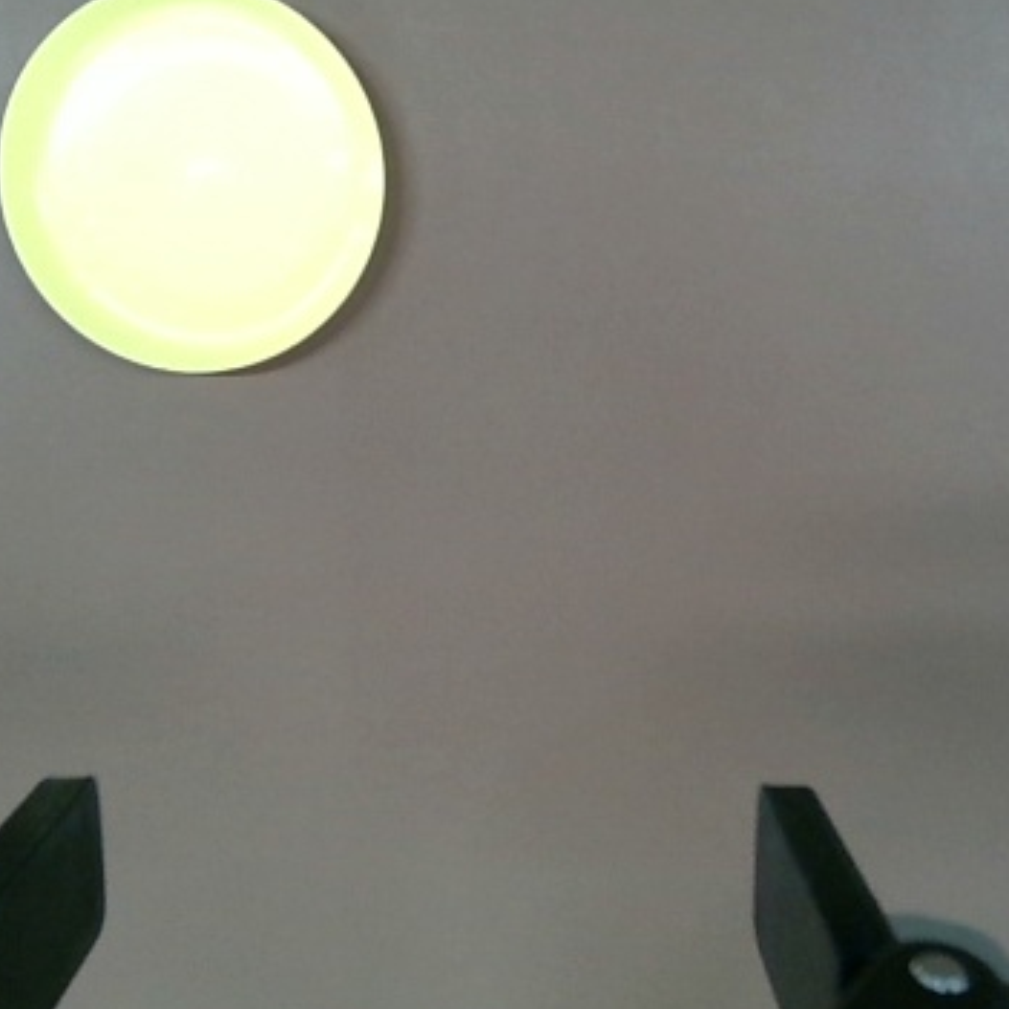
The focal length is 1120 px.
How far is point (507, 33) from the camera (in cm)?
53.4
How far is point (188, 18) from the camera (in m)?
0.530
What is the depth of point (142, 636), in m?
0.577
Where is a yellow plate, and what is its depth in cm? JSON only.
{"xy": [194, 185], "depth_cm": 54.3}
